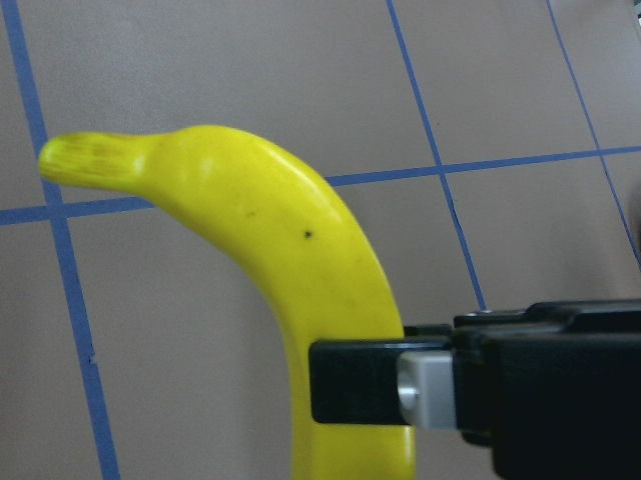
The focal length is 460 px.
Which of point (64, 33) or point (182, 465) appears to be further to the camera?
point (64, 33)

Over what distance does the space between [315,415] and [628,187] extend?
86.5 centimetres

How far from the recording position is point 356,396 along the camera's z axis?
0.120 meters

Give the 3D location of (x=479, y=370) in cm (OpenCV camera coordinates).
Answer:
(3.3, 2.7, 9.7)

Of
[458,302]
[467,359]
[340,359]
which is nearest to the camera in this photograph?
[467,359]

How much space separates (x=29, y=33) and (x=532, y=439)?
0.396 meters

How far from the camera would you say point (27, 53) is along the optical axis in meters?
0.328

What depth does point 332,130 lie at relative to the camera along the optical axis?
464 millimetres

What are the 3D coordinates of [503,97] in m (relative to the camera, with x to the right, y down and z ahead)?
(0.254, -0.201, 0.647)

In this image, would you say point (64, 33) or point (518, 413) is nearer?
point (518, 413)

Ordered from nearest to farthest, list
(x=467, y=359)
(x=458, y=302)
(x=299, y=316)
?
(x=467, y=359), (x=299, y=316), (x=458, y=302)

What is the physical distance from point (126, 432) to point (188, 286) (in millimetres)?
107

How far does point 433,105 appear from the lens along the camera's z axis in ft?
1.835

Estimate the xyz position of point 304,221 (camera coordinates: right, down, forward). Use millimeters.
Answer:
(-5, -7, 148)

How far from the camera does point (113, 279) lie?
0.324 meters

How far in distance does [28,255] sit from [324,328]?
247 millimetres

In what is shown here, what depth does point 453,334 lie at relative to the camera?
0.114 m

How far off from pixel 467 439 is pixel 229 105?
1.187ft

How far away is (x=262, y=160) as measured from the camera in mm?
154

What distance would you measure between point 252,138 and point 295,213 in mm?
33

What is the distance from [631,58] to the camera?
0.941 m

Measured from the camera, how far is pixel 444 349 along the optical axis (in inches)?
4.50
